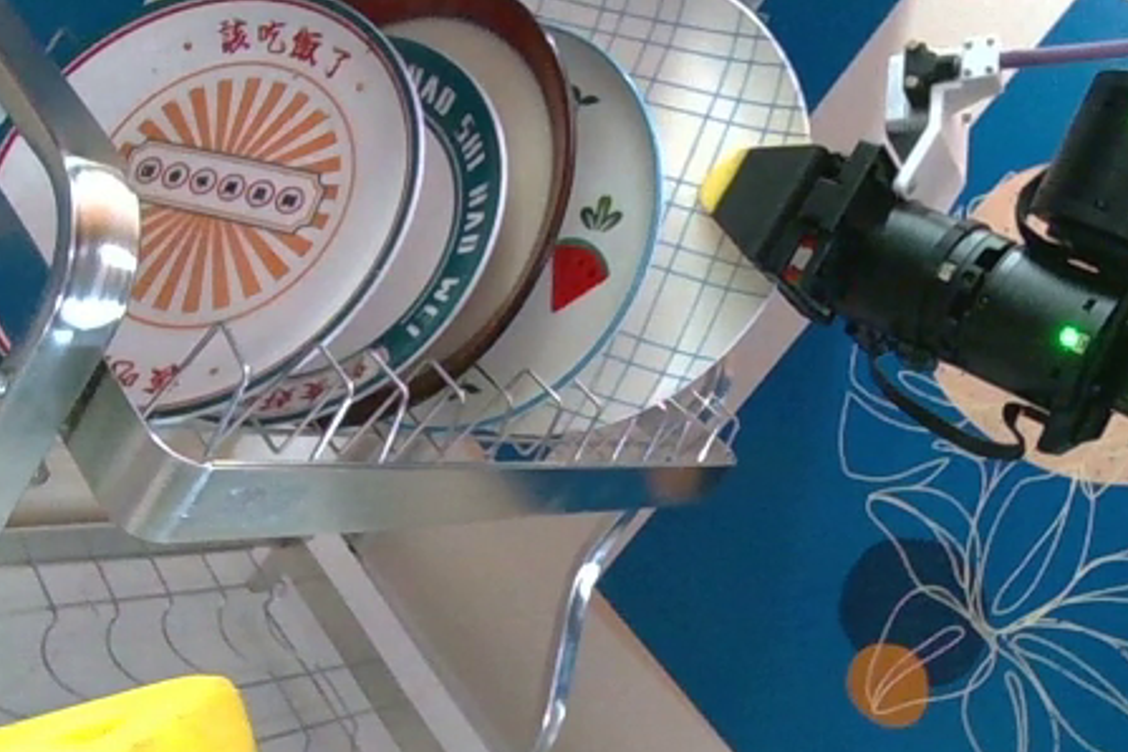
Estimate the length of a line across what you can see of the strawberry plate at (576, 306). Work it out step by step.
True size ≈ 16.9 cm
Opposite edges: (517, 432), (622, 71)
Size in pixels = √((622 - 517)² + (432 - 71)²) = 376 px
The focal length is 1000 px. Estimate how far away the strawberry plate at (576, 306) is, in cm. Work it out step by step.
Depth = focal length · true size / size in pixels = 1000 · 16.9 / 376 = 44.9 cm
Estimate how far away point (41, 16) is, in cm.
49.2
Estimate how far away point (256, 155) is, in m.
0.373
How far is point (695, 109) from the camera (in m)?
0.489
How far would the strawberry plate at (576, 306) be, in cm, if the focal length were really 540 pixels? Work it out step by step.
Depth = focal length · true size / size in pixels = 540 · 16.9 / 376 = 24.3 cm
